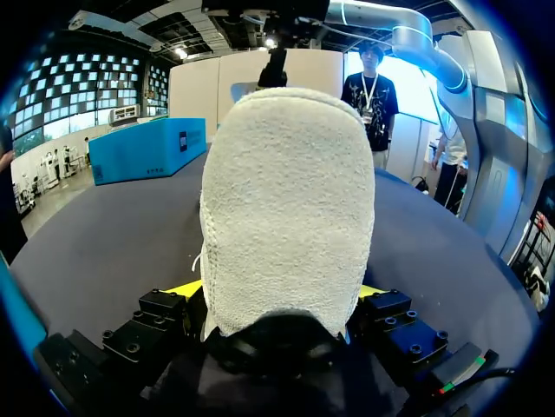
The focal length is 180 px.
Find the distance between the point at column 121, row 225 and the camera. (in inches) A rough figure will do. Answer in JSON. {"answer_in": 8}
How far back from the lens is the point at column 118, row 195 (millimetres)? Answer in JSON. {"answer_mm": 284}
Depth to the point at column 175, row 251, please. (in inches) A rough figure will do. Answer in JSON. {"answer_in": 6}
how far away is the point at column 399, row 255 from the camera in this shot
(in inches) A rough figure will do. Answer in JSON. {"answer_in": 7}
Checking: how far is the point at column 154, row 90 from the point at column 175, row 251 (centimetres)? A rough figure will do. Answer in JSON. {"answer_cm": 560}
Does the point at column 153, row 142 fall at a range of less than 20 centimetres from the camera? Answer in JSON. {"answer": false}
